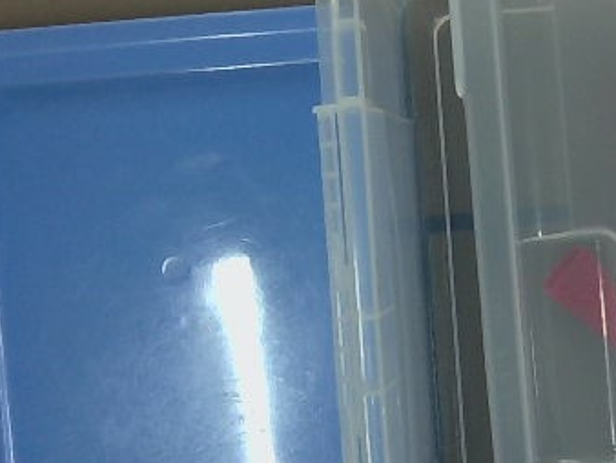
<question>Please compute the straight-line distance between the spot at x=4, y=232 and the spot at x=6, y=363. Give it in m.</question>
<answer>~0.076 m</answer>
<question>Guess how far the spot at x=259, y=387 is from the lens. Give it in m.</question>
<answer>~0.491 m</answer>
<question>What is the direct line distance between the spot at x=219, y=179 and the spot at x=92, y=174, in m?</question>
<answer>~0.073 m</answer>
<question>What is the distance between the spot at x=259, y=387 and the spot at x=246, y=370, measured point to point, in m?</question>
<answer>~0.012 m</answer>
